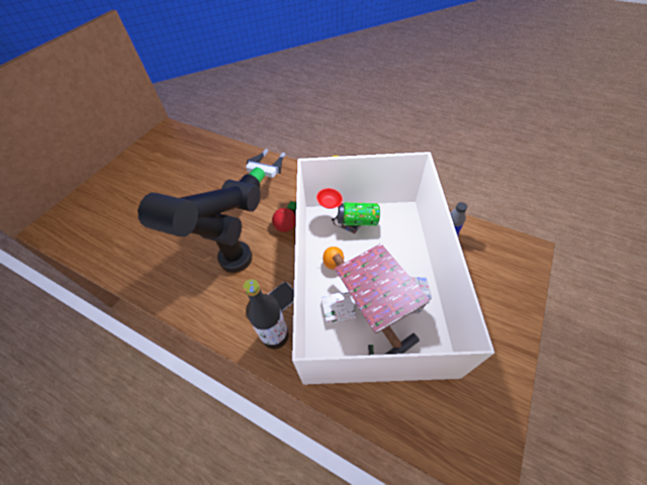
Nearer to camera: the jar at (359, 213), or the book at (380, 287)?
Answer: The book
Range to the box at (338, 307)? Give it in mm.
Answer: 914 millimetres
Which has the lower depth value, the spot at (370, 299) or the spot at (619, 169)?
Answer: The spot at (370, 299)
quick check: the spot at (170, 422) or the spot at (461, 190) closer to cam?
Answer: The spot at (170, 422)
Which object has the greater depth, the spot at (458, 295) or the spot at (335, 184)?
Answer: The spot at (335, 184)
